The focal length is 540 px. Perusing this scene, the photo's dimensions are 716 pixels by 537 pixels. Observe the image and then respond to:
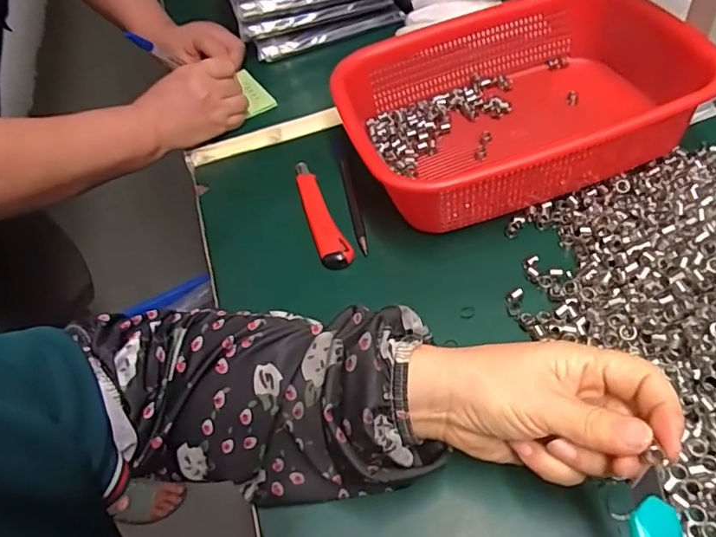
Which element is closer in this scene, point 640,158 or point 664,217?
point 664,217

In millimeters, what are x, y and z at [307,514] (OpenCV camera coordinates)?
(-28, 140, 310)

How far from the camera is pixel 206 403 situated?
307 millimetres

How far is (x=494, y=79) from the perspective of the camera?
53.4 centimetres

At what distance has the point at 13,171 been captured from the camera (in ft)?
1.426

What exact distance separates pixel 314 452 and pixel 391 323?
0.081m

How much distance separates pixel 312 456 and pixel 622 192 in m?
0.300

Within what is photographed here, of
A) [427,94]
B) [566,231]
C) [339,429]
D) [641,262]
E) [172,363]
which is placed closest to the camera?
[339,429]

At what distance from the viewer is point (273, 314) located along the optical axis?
1.093 feet

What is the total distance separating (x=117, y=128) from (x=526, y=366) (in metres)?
0.431

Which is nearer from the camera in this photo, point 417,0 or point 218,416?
point 218,416

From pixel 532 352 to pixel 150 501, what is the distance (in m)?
1.070

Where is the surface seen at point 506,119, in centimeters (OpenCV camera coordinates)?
(13.8, -13.9, 49.5)

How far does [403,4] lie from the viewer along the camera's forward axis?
67.8cm

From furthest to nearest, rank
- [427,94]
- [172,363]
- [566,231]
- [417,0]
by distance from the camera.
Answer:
[417,0] > [427,94] > [566,231] > [172,363]

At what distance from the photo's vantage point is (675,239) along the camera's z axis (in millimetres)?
354

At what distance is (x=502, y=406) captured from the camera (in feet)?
0.826

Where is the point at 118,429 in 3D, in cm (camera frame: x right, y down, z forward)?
(-12.5, 8.4, 29.2)

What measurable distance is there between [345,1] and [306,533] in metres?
0.594

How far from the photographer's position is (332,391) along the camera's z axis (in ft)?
0.929

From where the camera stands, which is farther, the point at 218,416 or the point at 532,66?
the point at 532,66

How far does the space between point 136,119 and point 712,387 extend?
1.698ft

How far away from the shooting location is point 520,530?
28.7cm
